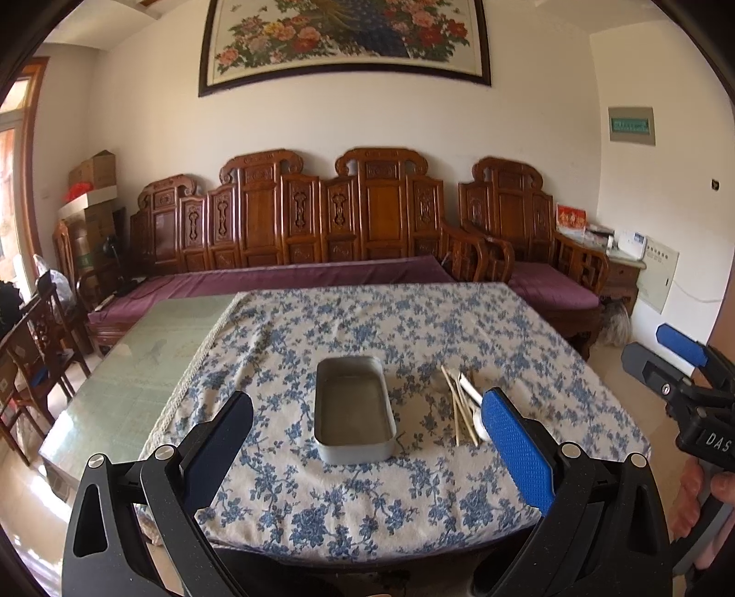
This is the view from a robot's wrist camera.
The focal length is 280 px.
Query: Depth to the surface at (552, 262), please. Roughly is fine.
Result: about 154 cm
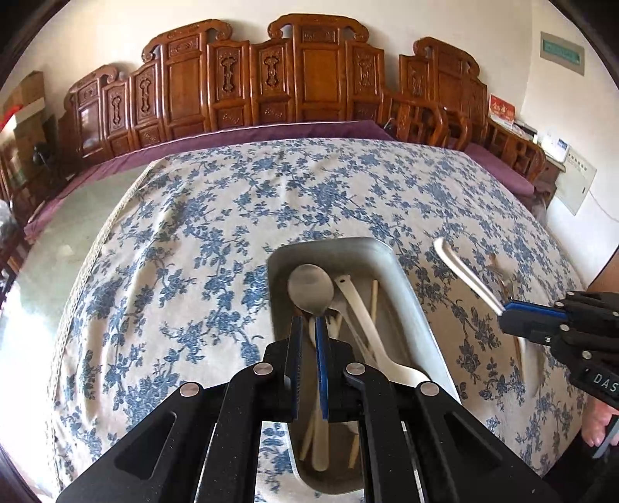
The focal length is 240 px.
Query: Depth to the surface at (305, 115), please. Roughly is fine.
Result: about 105 cm
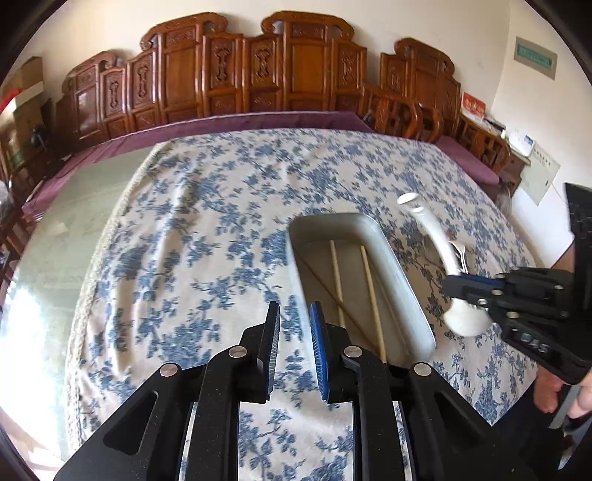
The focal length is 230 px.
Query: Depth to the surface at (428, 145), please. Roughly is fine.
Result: about 69 cm
